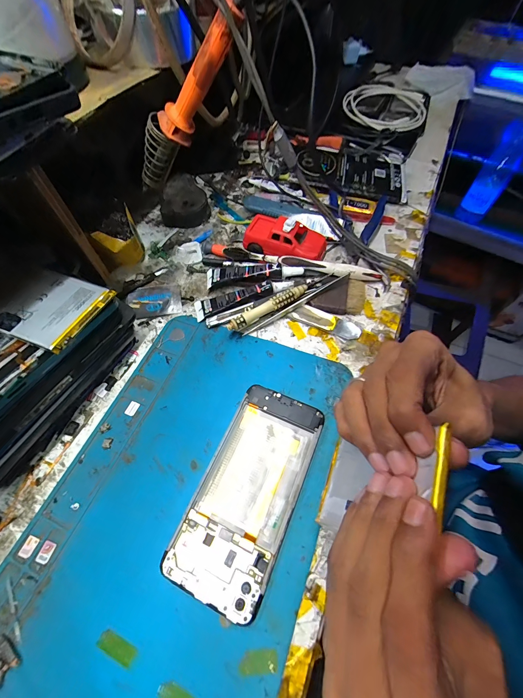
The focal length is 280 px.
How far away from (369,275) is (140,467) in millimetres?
294

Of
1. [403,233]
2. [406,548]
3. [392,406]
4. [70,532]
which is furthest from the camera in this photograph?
[403,233]

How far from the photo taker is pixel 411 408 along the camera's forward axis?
13.3 centimetres

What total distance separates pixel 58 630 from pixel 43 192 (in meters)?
0.316

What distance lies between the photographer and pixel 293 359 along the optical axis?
10.78 inches

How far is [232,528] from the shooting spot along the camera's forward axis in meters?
0.203

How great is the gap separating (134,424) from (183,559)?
110 mm

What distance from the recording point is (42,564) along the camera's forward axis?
7.77 inches

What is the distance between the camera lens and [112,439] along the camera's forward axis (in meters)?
0.239

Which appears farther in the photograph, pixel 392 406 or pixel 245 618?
pixel 245 618

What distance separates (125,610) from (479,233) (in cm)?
118.2

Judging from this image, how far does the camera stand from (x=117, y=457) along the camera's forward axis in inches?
9.13

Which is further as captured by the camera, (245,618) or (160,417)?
(160,417)

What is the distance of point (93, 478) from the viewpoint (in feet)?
0.738

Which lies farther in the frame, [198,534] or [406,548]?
[198,534]

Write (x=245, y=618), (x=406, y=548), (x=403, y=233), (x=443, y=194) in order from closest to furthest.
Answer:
(x=406, y=548), (x=245, y=618), (x=403, y=233), (x=443, y=194)

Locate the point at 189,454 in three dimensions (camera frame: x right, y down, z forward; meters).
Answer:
(-0.059, 0.086, 0.233)

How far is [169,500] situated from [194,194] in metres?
0.367

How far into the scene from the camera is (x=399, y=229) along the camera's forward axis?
1.221 ft

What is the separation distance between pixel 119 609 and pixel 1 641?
2.79 inches

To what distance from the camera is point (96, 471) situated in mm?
228

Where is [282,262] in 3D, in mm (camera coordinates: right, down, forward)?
(24, -98, 320)

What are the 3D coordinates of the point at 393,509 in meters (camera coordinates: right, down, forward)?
(0.056, 0.068, 0.121)
